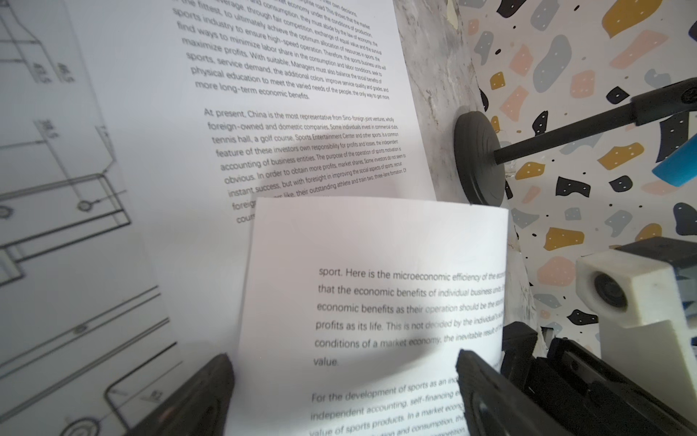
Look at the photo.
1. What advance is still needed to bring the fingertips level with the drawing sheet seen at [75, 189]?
~1.0cm
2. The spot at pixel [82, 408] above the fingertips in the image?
no
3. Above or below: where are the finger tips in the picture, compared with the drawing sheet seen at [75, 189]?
below
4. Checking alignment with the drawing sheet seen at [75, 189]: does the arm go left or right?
left
